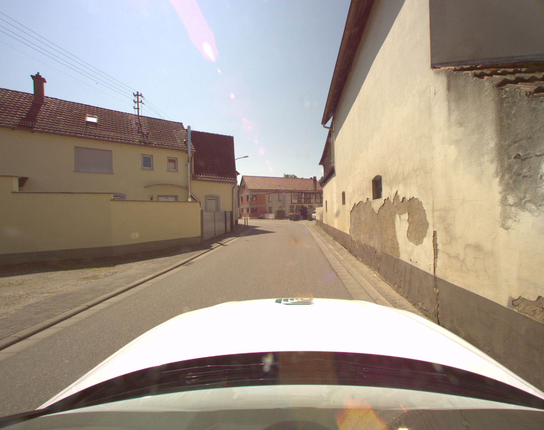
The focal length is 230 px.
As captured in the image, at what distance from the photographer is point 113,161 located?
582 inches

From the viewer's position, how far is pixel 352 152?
6.92 m

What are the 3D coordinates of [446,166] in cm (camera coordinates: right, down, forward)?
(194, -53, 241)

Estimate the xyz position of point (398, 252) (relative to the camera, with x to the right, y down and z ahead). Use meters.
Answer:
(2.14, 0.62, 3.78)

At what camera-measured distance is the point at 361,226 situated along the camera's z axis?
6177 millimetres

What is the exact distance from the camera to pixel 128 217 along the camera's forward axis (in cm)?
959

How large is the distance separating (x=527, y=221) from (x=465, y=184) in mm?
675

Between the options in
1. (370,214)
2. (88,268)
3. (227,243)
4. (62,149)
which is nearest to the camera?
(370,214)

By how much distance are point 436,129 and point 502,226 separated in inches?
52.2

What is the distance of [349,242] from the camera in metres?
7.76

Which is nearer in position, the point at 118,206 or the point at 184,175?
the point at 118,206

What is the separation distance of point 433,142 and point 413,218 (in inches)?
42.2

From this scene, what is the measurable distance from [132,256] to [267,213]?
43.3m

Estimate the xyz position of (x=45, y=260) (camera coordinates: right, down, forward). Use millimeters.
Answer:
(-7582, 1521, 8619)

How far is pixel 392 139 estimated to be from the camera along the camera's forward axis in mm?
3848

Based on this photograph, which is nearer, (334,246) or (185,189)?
(334,246)

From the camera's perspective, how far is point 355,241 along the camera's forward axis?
6.87 metres

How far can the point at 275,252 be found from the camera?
28.1 ft

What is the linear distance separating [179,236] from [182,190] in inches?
258

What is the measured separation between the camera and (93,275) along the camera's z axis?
6657mm

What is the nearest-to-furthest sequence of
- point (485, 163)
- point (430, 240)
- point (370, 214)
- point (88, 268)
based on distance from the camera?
point (485, 163) < point (430, 240) < point (370, 214) < point (88, 268)

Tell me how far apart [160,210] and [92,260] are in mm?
2916
